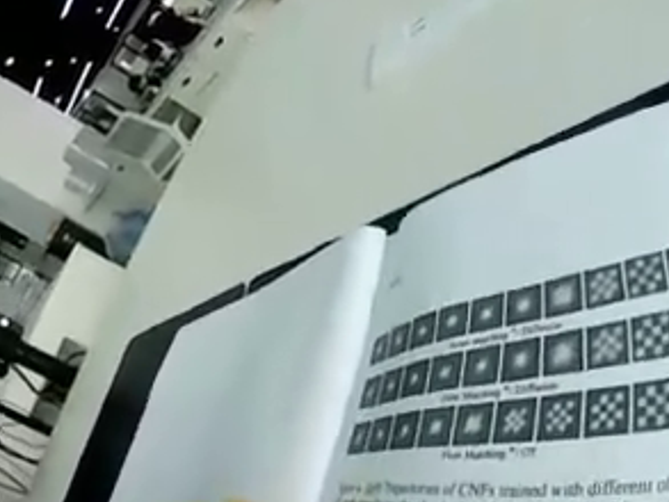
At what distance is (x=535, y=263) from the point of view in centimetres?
9.9

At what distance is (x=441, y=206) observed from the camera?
13.5 cm

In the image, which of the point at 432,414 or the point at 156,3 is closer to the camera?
the point at 432,414

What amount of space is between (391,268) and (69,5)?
5.64m

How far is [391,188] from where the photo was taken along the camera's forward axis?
0.19m

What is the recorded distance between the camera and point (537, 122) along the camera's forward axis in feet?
0.46

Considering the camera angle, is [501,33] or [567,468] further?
[501,33]

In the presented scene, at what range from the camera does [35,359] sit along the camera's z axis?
54.6 centimetres

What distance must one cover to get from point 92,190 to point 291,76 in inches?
150.92

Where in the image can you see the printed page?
(645,430)

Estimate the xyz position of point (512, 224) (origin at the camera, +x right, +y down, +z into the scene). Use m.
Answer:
(0.043, -0.007, 0.110)

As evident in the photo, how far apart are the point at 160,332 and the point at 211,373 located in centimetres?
12.7

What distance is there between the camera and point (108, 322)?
0.49m

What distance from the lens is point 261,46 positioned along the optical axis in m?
0.69

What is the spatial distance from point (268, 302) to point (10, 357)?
0.51 metres

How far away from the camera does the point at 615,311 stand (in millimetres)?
80

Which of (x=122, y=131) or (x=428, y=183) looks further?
(x=122, y=131)

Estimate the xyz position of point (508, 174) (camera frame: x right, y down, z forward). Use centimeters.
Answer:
(4.6, -2.0, 12.0)
